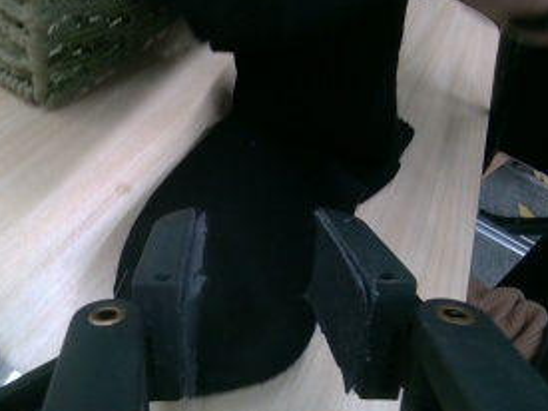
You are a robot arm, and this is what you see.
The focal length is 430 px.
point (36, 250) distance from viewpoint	139mm.
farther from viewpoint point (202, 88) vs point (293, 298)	Point (202, 88).
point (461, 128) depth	296mm.
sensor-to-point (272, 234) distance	175mm.
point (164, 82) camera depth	216mm.
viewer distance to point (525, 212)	1439mm.
